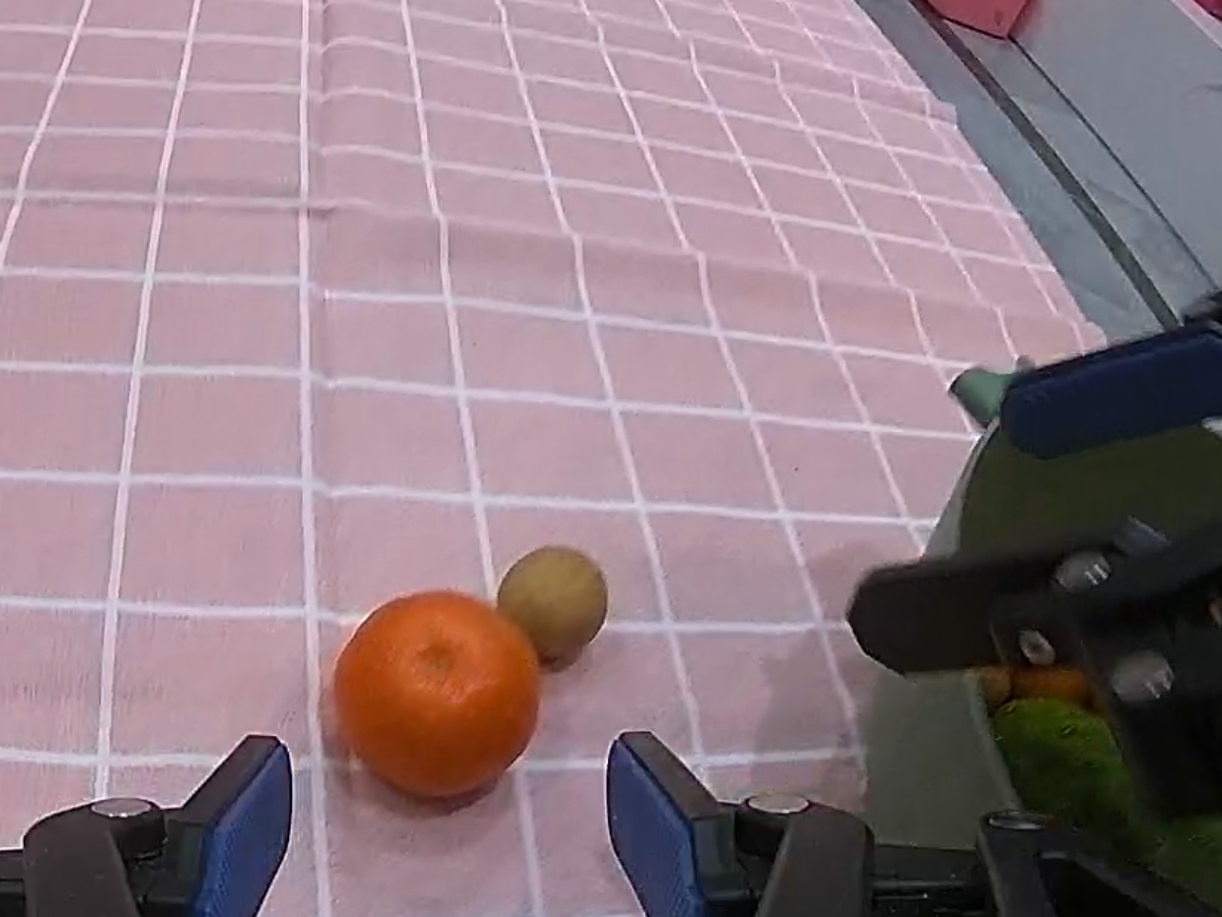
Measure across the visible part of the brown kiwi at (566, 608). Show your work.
Physical span ≈ 2.6 cm
Opposite edges: (522, 557), (593, 640)
Apparent span = √((593 − 522)² + (640 − 557)²) = 109 px
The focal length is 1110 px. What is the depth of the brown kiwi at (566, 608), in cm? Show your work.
Distance = focal length × physical span ÷ apparent span = 1110 × 2.6 ÷ 109 = 26.5 cm
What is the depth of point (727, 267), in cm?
38.4
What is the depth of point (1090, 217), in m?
1.410
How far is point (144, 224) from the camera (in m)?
0.333
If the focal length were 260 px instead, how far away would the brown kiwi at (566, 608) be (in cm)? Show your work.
Distance = focal length × physical span ÷ apparent span = 260 × 2.6 ÷ 109 = 6.2 cm
